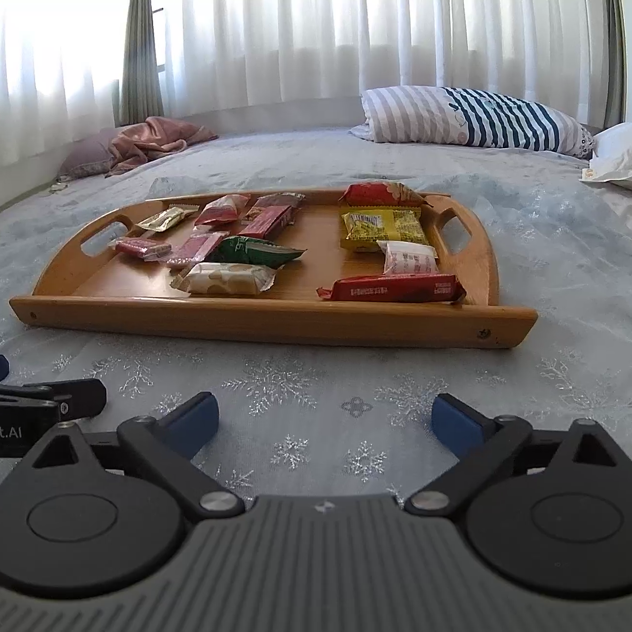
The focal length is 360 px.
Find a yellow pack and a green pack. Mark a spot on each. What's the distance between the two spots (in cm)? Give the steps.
Yellow pack: at (381, 229), depth ≈ 29.5 cm
Green pack: at (253, 251), depth ≈ 25.0 cm
Difference across the image ≈ 10.1 cm
Depth difference = 29.5 − 25.0 = 4.5 cm
Distance = √(difference across the image² + depth difference²) = √(10.1² + 4.5²) = 11.1 cm
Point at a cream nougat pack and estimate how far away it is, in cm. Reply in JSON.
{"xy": [228, 278], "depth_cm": 23.0}
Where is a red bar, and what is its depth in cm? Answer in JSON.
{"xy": [394, 288], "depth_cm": 19.3}
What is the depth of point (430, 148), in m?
0.931
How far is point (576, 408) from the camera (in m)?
0.142
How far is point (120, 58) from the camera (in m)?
1.168
